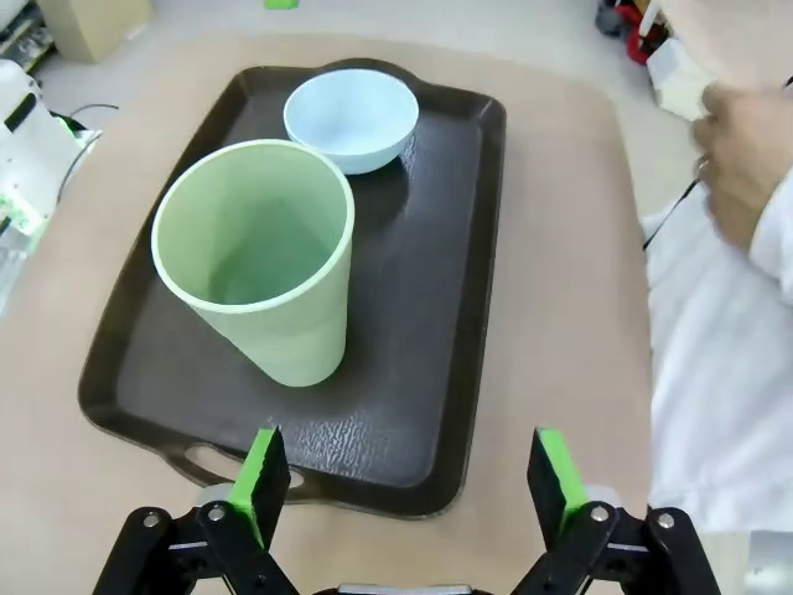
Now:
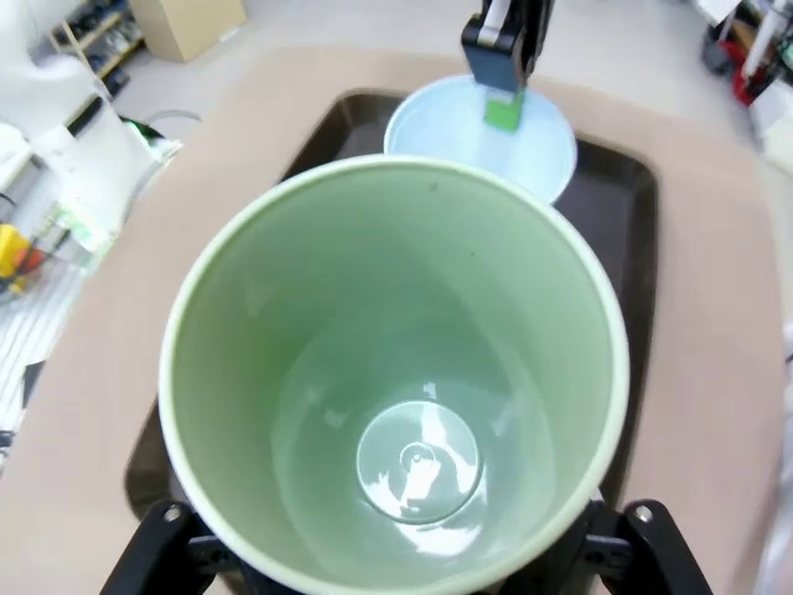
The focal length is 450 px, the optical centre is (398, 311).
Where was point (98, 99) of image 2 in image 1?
[32, 97]
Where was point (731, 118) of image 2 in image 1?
[626, 74]
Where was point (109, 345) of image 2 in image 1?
[58, 294]
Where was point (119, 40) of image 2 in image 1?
[31, 46]
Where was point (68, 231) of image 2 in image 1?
[8, 219]
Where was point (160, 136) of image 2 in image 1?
[82, 128]
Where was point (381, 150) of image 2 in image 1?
[271, 114]
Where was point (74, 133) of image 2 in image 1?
[12, 128]
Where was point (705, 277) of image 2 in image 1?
[550, 187]
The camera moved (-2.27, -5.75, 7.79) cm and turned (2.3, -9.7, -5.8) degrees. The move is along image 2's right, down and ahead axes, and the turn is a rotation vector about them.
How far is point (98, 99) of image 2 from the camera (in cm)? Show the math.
In image 1: (32, 97)
Lens distortion: too large to triangulate
Estimated depth ≈ 39.8 cm
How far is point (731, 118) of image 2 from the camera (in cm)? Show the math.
In image 1: (626, 74)
Lens distortion: too large to triangulate
Estimated depth ≈ 162.4 cm
